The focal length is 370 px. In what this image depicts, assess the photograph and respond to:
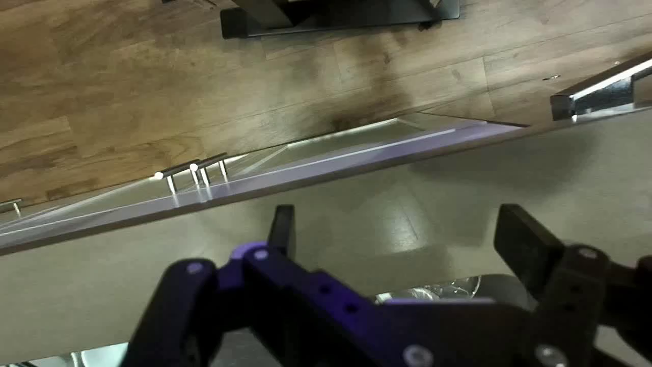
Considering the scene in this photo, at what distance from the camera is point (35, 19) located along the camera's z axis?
1356mm

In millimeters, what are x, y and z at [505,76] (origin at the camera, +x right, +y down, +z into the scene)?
(620, -380, 1312)

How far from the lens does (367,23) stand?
1.259m

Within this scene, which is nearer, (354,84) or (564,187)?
(564,187)

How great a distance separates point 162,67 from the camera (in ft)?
4.452

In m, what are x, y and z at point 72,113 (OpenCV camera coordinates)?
(-0.974, -0.268, 1.420)

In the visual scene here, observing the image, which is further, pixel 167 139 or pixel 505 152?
pixel 167 139

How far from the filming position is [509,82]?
1.315 meters

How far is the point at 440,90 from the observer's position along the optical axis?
1.335 metres

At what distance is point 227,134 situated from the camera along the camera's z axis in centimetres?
139.4

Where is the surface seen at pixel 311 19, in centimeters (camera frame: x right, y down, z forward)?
(-5.7, -56.1, 126.8)

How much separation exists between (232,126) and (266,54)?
11.34 inches

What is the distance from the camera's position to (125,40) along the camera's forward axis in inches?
52.97

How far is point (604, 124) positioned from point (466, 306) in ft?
0.733

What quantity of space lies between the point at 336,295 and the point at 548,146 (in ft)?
0.743

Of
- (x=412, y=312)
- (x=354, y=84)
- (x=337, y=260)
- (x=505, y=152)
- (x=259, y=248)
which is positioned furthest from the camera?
(x=354, y=84)

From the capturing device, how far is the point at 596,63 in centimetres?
128.5

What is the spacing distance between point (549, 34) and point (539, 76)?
0.139 meters

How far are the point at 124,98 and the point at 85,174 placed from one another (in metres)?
0.349

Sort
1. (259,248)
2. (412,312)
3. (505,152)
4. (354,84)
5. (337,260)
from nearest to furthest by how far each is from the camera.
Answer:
(412,312) < (259,248) < (505,152) < (337,260) < (354,84)

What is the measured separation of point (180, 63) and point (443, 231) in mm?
1330

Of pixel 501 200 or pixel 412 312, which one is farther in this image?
pixel 501 200

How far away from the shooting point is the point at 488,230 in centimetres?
27.0
